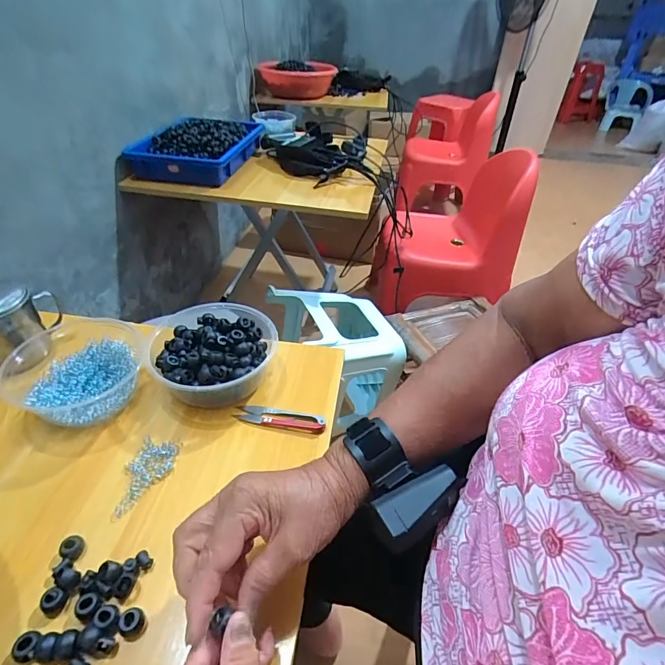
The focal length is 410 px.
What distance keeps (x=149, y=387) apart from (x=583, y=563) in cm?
44.3

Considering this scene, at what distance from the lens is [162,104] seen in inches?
41.41

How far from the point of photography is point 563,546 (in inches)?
7.28

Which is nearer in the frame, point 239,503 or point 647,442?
point 647,442

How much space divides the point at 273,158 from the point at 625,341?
1046 millimetres

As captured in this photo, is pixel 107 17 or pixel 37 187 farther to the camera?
pixel 107 17

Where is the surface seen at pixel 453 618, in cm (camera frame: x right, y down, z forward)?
(7.2, 17.2, 24.4)

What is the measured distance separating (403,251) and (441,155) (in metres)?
1.029

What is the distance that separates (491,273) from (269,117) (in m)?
0.793

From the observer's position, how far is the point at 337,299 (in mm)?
1024

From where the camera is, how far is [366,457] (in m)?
0.306

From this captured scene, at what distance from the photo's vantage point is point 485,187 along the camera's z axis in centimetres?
119.1

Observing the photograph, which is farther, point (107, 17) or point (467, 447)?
point (107, 17)

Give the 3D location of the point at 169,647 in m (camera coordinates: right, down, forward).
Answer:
(-0.121, 0.234, 0.302)

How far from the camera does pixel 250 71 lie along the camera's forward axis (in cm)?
145.1

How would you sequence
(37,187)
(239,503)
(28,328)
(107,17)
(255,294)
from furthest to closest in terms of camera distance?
(255,294) > (107,17) > (37,187) > (28,328) > (239,503)

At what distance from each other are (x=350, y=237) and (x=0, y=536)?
152.2 cm

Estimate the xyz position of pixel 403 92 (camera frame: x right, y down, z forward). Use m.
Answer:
(0.383, -1.288, 2.177)

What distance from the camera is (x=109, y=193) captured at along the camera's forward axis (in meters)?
0.903

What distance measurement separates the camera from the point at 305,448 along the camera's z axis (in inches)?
17.02

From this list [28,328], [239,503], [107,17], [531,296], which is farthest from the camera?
[107,17]

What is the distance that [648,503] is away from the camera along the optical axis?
0.514 feet

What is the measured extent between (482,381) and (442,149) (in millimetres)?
1913
